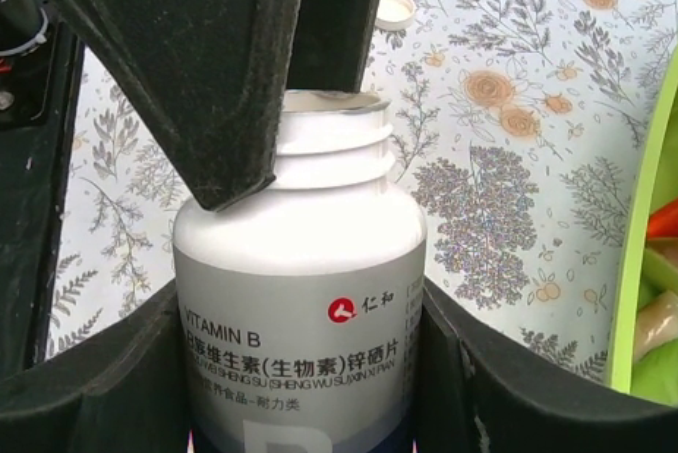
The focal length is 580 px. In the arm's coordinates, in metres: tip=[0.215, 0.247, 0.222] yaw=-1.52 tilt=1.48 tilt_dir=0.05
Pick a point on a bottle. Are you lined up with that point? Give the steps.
Bottle: pixel (302, 279)
Spot straight below the gripper: (305, 285)
Gap right in the picture: about 0.002 m
Gap up in the picture: about -0.025 m
Picture right, in the arm's axes = (cos(yaw), sin(yaw)) = (cos(-1.52), sin(-1.52)) = (0.051, -0.999)
Picture up, in the arm's axes = (-sin(yaw), cos(yaw)) = (0.999, 0.051)
Move = gap right * picture right + gap up * picture up = 0.002 * (0.051, -0.999) + (-0.025) * (0.999, 0.051) = (-0.025, -0.003) m
Target = tip + move = (0.215, 0.247) + (-0.025, -0.003) = (0.190, 0.244) m
Distance to move = sqrt((-0.025)^2 + (-0.003)^2) = 0.025 m
Lined up (within 0.02 m)? 0.025 >= 0.02, so no
